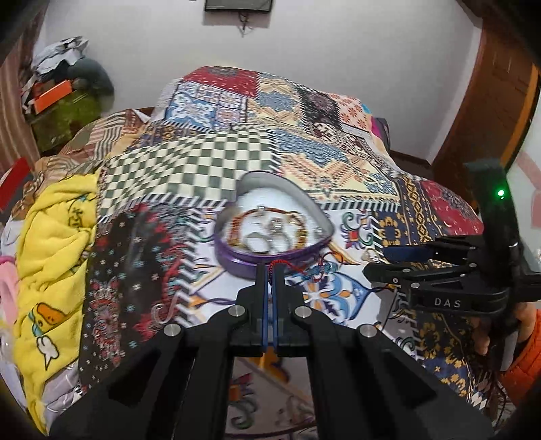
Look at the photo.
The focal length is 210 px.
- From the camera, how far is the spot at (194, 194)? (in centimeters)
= 20.7
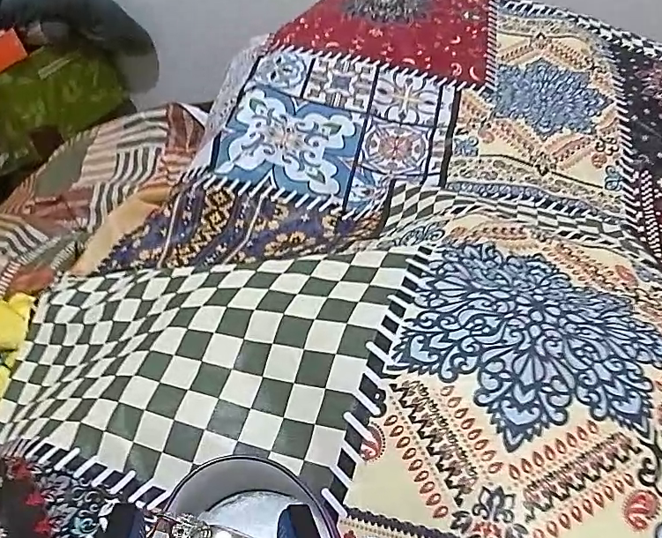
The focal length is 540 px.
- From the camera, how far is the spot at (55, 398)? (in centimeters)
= 25.7
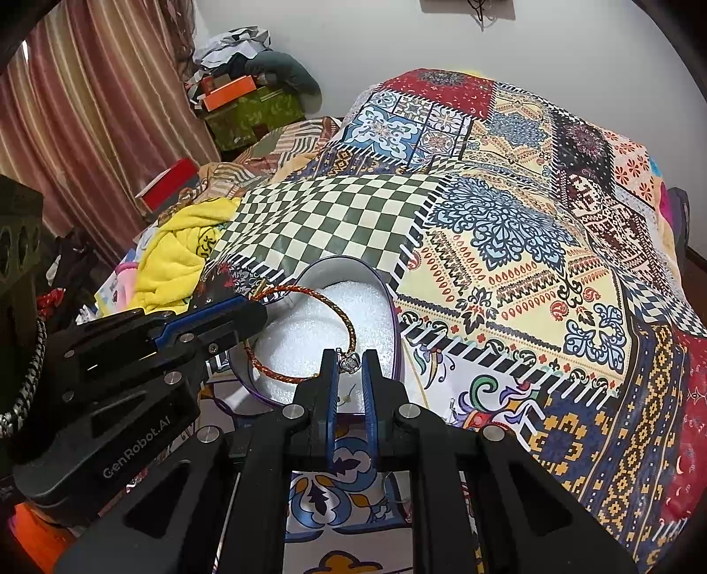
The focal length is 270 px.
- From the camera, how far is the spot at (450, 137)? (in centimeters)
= 41.8
